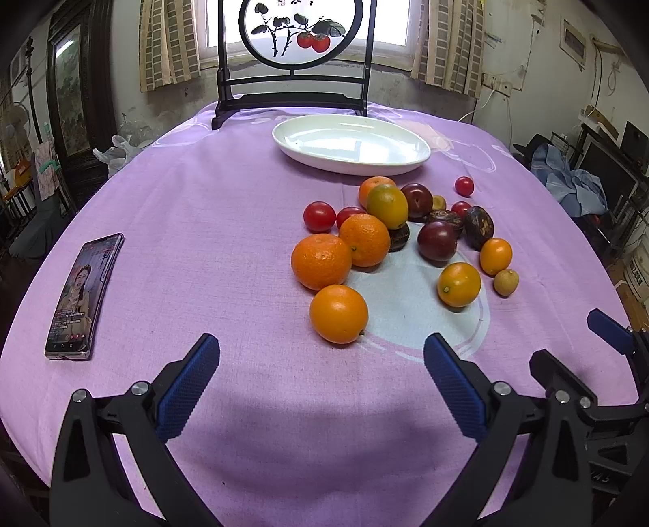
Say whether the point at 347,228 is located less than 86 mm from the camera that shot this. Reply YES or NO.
NO.
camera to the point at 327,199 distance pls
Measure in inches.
11 in.
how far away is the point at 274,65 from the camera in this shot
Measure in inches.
17 in.
